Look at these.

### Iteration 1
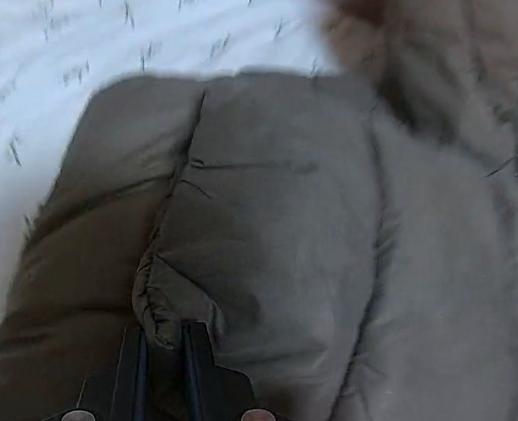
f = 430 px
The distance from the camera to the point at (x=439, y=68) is 9 inches.
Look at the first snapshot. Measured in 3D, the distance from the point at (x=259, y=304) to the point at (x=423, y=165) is 4 inches.

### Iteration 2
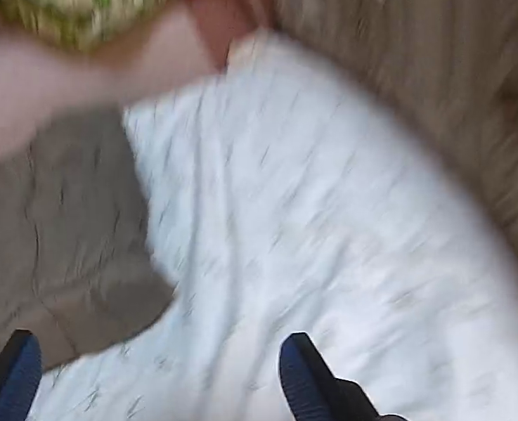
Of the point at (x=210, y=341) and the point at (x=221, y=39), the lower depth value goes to the point at (x=210, y=341).
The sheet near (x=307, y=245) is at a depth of 17 inches.
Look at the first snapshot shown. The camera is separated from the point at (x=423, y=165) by 7 inches.
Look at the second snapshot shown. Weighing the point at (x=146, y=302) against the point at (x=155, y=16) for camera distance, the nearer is the point at (x=146, y=302).
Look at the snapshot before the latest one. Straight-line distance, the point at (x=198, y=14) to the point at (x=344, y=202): 9 inches.
